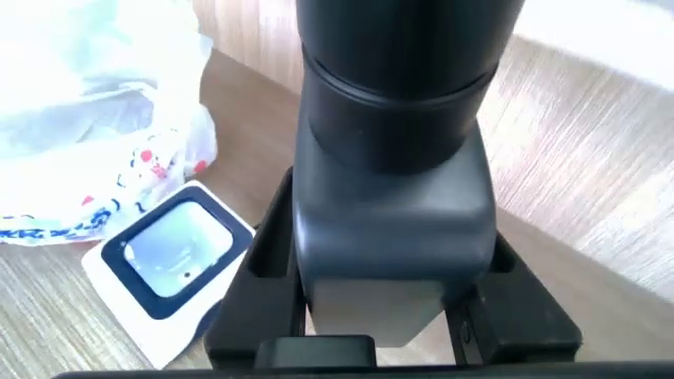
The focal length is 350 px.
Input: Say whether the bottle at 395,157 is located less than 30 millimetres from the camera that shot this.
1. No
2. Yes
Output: 1
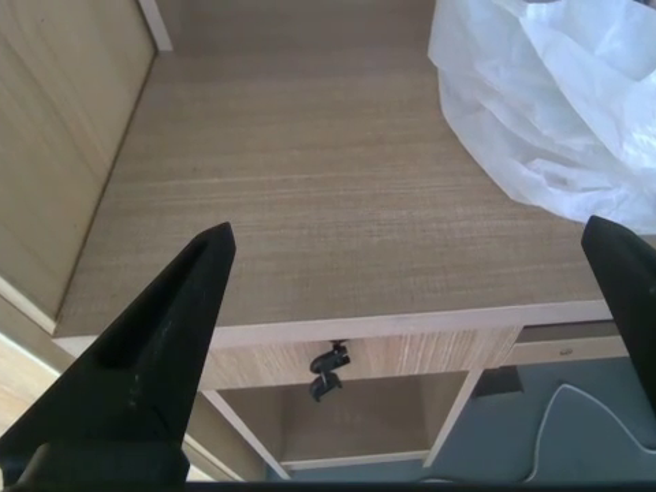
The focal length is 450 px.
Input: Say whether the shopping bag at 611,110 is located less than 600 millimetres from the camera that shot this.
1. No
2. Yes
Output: 2
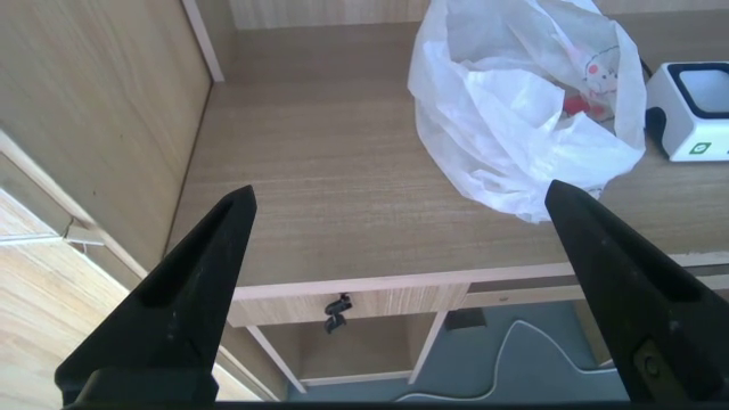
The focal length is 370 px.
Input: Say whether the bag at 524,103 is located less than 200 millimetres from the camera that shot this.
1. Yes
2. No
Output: 2
